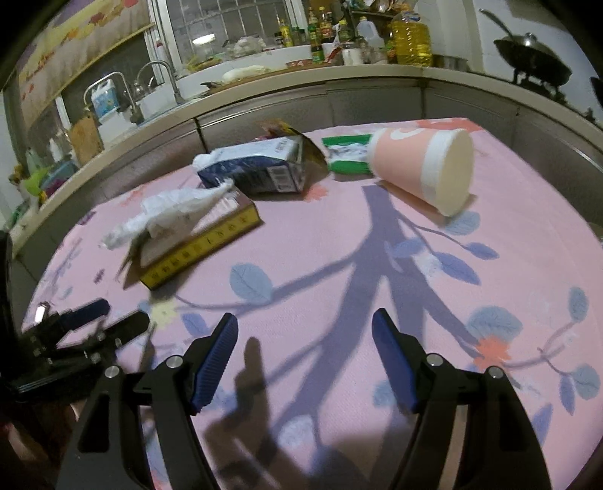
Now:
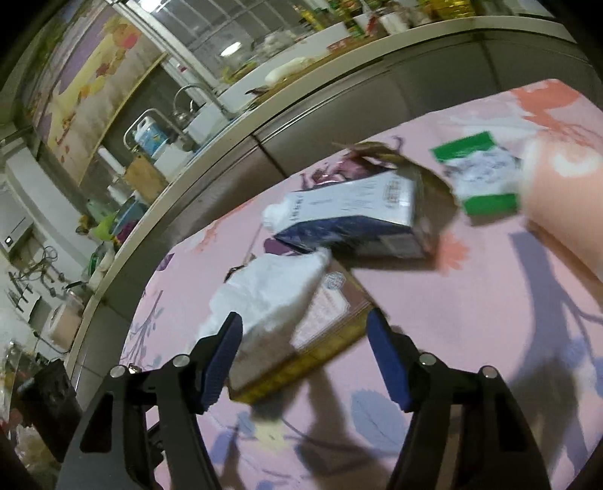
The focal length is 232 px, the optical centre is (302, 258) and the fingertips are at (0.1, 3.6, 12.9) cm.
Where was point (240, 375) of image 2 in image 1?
[149, 254]
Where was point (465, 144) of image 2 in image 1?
[350, 139]
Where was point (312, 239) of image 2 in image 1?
[224, 173]
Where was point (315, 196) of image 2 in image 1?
[233, 148]
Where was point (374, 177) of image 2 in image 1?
[273, 139]
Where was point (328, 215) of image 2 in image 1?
[238, 156]
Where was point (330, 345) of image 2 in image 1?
[222, 232]
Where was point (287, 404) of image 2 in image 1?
[181, 283]
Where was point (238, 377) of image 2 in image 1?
[147, 256]
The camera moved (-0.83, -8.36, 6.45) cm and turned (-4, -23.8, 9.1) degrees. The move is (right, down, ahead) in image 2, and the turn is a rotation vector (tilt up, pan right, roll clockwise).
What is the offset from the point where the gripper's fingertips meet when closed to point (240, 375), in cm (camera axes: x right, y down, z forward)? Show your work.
Same point in image 1: (149, 254)
Lens distortion: too large to triangulate
Estimated depth ≈ 14.6 cm
Right of the camera ≈ -4.4 cm
Down from the camera ≈ 8.4 cm
Offset = (right, down, depth) - fingertips = (-4.4, 8.4, 14.6) - (0.1, 3.6, 12.9) = (-4.5, 4.8, 1.7) cm
Is that point where the fingertips would close? no
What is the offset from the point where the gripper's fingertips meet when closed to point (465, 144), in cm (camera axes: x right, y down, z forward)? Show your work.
Same point in image 1: (350, 139)
Lens distortion: too large to triangulate
Estimated depth ≈ 14.1 cm
Right of the camera ≈ 13.6 cm
Down from the camera ≈ -9.5 cm
Offset = (right, down, depth) - fingertips = (13.6, -9.5, 14.1) - (0.1, 3.6, 12.9) = (13.5, -13.1, 1.2) cm
Is that point where the fingertips would close? no
